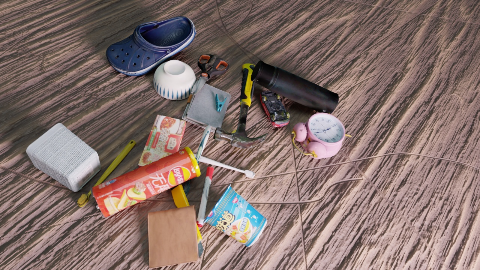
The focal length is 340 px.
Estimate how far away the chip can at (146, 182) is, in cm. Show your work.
Edges: (96, 202), (195, 159)
Real span parallel to the image plane ≈ 23.0 cm
Span in pixels = √((195 - 96)² + (202 - 159)²) = 108 px
Distance from the camera = focal length · real span / span in pixels = 340 · 23.0 / 108 = 72.4 cm
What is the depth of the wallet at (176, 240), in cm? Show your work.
Edges: (172, 209), (172, 265)
Real span parallel to the image plane ≈ 11.4 cm
Span in pixels = 265 - 209 = 56 px
Distance from the camera = focal length · real span / span in pixels = 340 · 11.4 / 56 = 69.2 cm
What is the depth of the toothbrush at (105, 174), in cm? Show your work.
Edges: (133, 140), (78, 206)
Real span parallel to the image plane ≈ 19.2 cm
Span in pixels = √((133 - 78)² + (206 - 140)²) = 86 px
Distance from the camera = focal length · real span / span in pixels = 340 · 19.2 / 86 = 75.9 cm
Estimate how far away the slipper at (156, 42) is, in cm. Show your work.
Edges: (113, 68), (189, 18)
Real span parallel to the image plane ≈ 24.2 cm
Span in pixels = √((189 - 113)² + (68 - 18)²) = 91 px
Distance from the camera = focal length · real span / span in pixels = 340 · 24.2 / 91 = 90.4 cm
